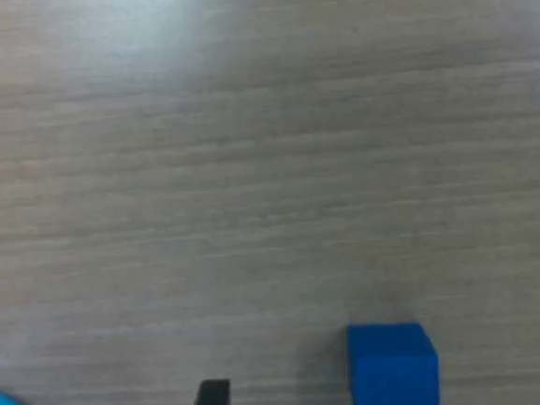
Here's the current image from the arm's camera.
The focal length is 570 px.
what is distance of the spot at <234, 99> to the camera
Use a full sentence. From where the picture was taken, the spot at <234, 99> is about 18.9 centimetres away.
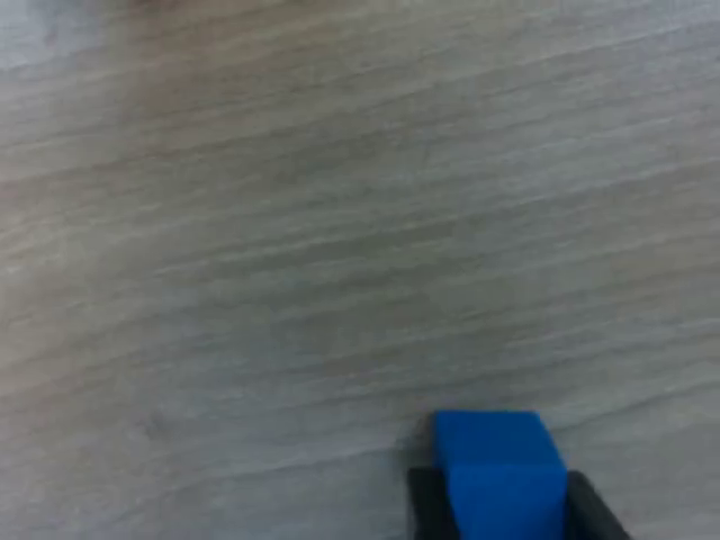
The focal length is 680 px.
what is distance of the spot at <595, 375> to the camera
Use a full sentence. From where the picture was taken, the spot at <595, 375> is about 16.7 centimetres away.
